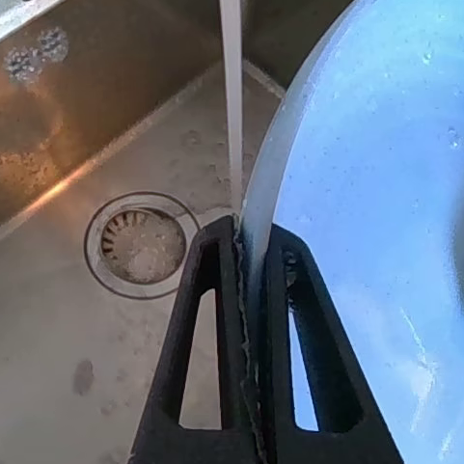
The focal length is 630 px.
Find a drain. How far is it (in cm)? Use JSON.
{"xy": [142, 228], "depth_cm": 63.9}
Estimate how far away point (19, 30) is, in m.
0.47
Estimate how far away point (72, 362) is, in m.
0.58
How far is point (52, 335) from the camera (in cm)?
59.2
